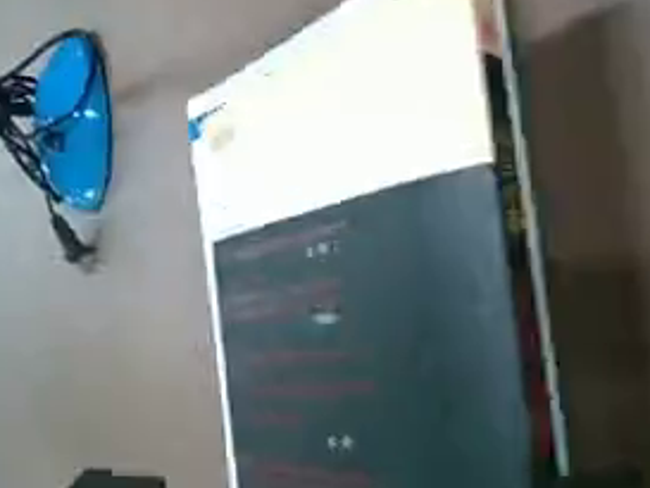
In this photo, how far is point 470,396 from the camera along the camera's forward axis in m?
0.230

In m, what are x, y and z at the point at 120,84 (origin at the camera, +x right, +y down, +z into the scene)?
(-0.140, -0.111, 0.653)

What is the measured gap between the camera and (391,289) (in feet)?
0.837

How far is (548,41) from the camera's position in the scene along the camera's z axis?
27.0 centimetres

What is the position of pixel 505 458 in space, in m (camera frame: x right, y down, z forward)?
(0.044, 0.051, 0.220)

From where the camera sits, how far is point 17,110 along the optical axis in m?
0.746

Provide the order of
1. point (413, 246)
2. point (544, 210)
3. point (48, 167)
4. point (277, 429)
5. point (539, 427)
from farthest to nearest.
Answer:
1. point (48, 167)
2. point (277, 429)
3. point (544, 210)
4. point (413, 246)
5. point (539, 427)

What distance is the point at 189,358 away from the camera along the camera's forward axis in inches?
22.19

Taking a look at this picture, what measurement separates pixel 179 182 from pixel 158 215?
0.044 metres

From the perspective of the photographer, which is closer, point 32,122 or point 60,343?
point 32,122

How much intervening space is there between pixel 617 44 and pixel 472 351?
95 millimetres

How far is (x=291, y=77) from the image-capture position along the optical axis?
29.7cm

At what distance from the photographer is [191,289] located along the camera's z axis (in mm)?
552

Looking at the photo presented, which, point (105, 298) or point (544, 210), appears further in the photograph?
point (105, 298)

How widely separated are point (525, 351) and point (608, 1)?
0.103 metres

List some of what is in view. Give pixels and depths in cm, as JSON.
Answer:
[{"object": "book", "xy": [372, 336], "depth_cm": 26.4}]

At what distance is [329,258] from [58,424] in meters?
0.672

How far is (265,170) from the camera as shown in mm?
317
